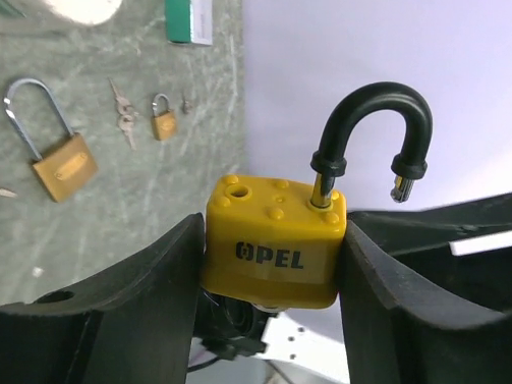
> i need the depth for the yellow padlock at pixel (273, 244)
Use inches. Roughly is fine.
5 inches
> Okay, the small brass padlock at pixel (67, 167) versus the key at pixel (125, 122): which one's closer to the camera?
The small brass padlock
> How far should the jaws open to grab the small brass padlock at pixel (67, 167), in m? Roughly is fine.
0.04 metres
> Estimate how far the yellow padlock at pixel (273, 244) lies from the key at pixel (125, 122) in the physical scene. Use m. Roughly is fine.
0.40 metres
